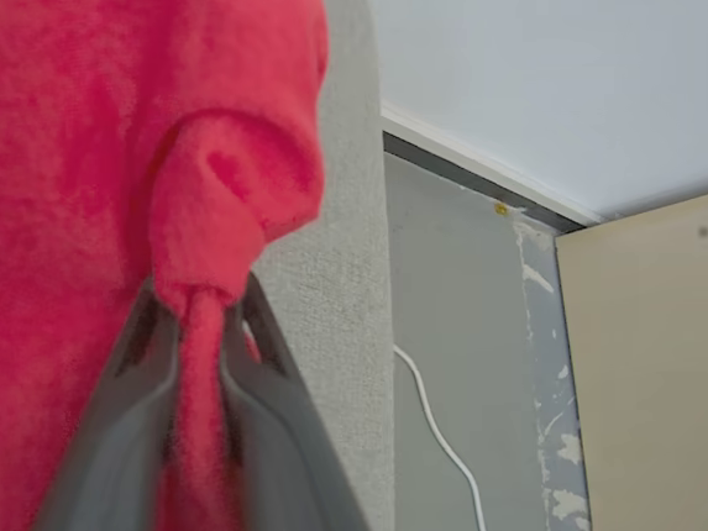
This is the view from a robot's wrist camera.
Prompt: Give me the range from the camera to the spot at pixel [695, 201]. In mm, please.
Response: 873 millimeters.

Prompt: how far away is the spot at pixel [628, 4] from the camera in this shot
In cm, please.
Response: 60.2 centimeters.

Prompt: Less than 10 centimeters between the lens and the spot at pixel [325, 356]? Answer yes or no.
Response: No.

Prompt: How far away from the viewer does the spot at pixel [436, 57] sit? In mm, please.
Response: 659 millimeters.

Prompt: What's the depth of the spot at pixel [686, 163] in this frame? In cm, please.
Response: 83.6 centimeters.

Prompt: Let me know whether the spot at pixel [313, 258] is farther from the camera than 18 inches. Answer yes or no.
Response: No.

